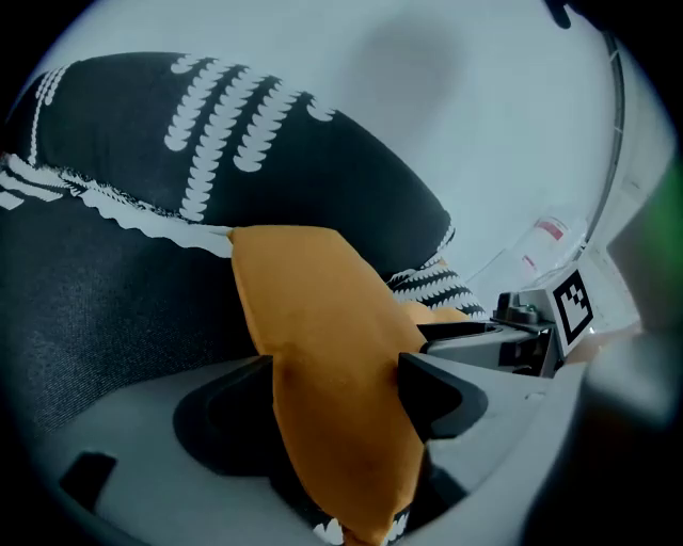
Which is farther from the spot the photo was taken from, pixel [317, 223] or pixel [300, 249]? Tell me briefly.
That's pixel [317, 223].
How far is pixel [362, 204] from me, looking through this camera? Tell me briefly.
Roughly 11.9 inches from the viewpoint.
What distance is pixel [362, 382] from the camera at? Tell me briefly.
3.4 inches from the camera.
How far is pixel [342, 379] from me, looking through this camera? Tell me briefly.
Somewhere near 3.3 inches.
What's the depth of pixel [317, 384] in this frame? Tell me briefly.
3.3 inches, roughly.
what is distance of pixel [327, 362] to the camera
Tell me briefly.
It's 3.6 inches away.
